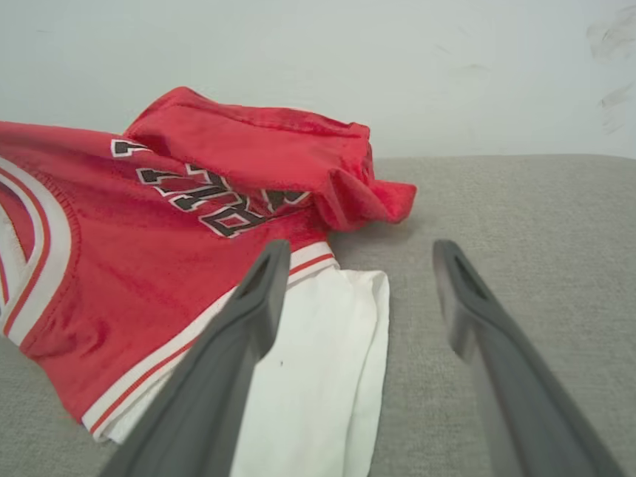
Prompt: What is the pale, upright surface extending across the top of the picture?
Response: It is a wall.

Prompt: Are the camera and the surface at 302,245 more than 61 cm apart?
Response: no

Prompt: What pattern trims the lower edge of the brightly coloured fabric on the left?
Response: Red and white stripes

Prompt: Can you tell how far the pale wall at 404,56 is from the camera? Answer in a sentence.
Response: It's 50.6 cm away.

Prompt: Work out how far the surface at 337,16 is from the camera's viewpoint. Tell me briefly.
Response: Estimated at 49.4 cm.

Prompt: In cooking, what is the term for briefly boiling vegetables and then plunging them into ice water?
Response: Blanching

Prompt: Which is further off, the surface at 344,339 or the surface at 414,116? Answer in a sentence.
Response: The surface at 414,116 is the more distant one.

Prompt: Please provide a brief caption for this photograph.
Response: Crumpled garment with lettering before a gripper

